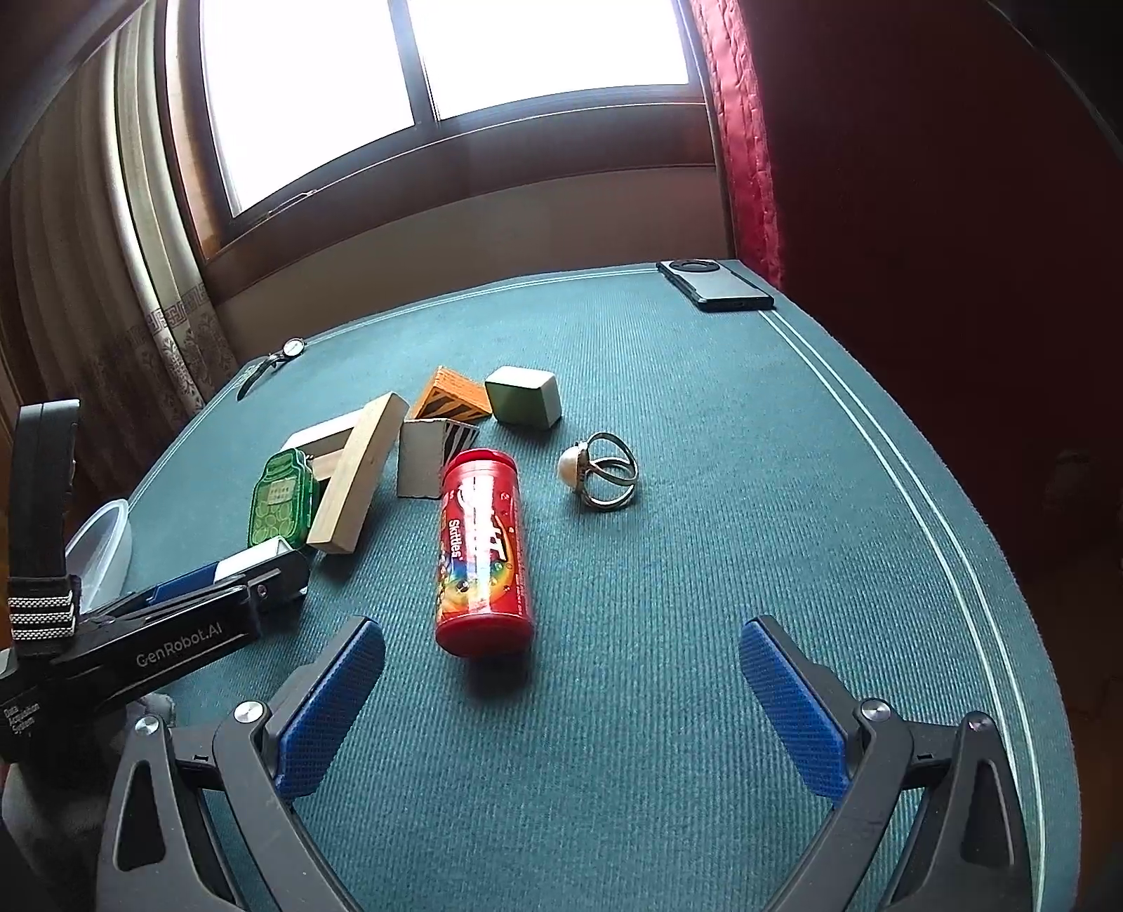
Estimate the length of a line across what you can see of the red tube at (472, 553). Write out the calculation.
Actual size: about 3.2 cm
Opposite edges: (439, 553), (523, 553)
Size in the image = 523 - 439 = 84 px
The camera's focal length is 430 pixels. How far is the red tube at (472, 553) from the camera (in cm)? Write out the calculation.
Distance from the camera = focal length * actual size / size in the image = 430 * 3.2 / 84 = 16.4 cm
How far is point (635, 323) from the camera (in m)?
0.347
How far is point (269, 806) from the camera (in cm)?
4.1
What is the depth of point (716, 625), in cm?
14.7
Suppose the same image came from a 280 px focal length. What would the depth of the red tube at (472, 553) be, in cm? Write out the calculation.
Distance from the camera = focal length * actual size / size in the image = 280 * 3.2 / 84 = 10.7 cm
